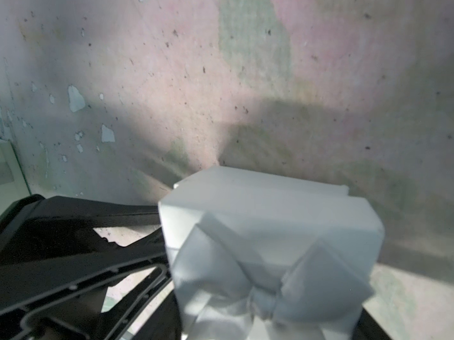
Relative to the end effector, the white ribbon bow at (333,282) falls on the right.
